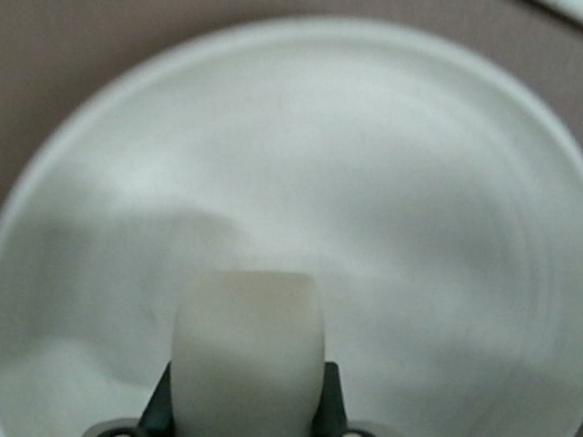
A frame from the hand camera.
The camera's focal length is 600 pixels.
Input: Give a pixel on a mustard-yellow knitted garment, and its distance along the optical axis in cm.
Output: I don't see any mustard-yellow knitted garment in this image.
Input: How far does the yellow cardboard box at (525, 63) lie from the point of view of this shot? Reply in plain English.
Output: I don't see the yellow cardboard box anywhere in the frame.
